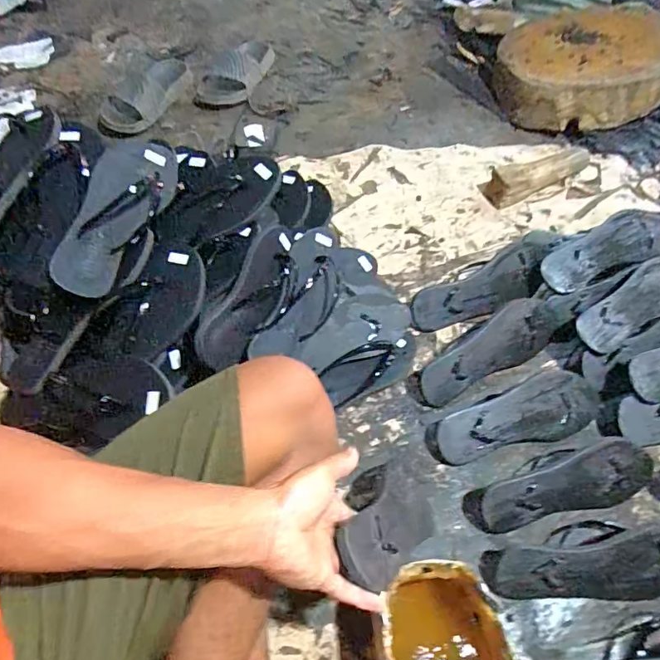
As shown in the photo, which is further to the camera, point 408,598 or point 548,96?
point 548,96

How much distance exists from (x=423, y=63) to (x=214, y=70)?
0.47 meters

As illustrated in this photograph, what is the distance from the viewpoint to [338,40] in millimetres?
1281

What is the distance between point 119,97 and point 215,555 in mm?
1048

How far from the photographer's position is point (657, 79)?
0.96 meters

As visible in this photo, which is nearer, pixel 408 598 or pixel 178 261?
pixel 408 598

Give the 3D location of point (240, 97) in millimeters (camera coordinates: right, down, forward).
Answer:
(-190, -489, 1079)

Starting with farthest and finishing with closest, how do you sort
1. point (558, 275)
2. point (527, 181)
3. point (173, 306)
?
point (527, 181)
point (558, 275)
point (173, 306)

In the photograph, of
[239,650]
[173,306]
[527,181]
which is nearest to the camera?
[239,650]

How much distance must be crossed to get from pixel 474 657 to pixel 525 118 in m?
0.99

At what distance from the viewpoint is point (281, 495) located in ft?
1.21

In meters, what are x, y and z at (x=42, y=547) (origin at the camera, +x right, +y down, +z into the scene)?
(-0.186, 0.141, 0.312)

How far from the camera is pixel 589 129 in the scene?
1031 millimetres

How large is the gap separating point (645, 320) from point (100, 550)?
73.2cm

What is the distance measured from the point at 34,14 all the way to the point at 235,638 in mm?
1546

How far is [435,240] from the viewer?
2.902 feet

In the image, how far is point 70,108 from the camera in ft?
3.62

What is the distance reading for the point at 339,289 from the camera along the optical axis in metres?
0.70

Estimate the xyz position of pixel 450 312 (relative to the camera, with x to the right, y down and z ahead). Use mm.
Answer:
(184, -25, 766)

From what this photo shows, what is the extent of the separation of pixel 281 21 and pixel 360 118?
1.708 feet

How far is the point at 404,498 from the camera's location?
53.9cm

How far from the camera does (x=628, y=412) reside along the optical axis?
2.134ft
